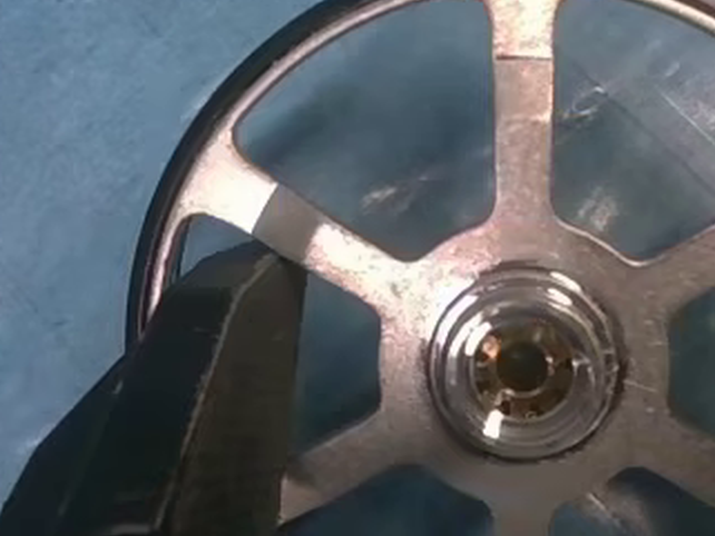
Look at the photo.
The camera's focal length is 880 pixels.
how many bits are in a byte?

eight bits

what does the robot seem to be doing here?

it seems to be reaching in to handle or line up with a round metal part.

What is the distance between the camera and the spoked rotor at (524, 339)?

8.8 centimeters

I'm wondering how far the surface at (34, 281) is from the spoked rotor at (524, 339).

6.9 centimeters

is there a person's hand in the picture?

no, none in view

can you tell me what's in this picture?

a close-up of a silvery spoked metal wheel with a shiny round hub, with a dark gripper finger by one of its spokes and a blue surface behind.

